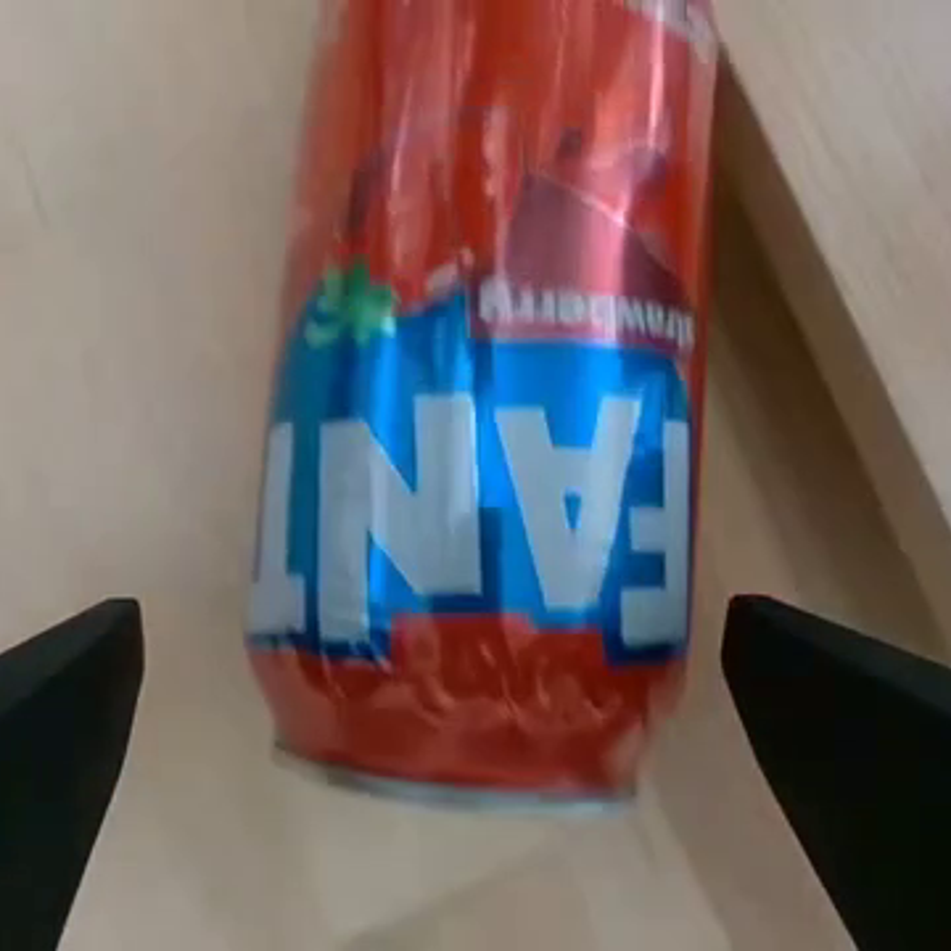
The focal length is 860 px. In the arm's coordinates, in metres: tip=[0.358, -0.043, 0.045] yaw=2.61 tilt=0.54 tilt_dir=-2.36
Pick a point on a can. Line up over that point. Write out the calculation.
Can: at (471, 571)
Where the gripper would land: (451, 626)
Offset right in the picture ≈ -0.002 m
Offset up in the picture ≈ 0.006 m
Picture right, in the arm's axes = (cos(yaw), sin(yaw)) = (cos(2.61), sin(2.61)) = (-0.862, 0.507)
Picture up, in the arm's axes = (-sin(yaw), cos(yaw)) = (-0.507, -0.862)
Move = offset right * picture right + offset up * picture up = -0.002 * (-0.862, 0.507) + 0.006 * (-0.507, -0.862) = (-0.001, -0.006) m
New position = tip + move = (0.358, -0.043) + (-0.001, -0.006) = (0.357, -0.049) m
Distance to move = sqrt((-0.001)^2 + (-0.006)^2) = 0.006 m
Lined up before the move (within 0.02 m)? 0.006 < 0.02, so yes
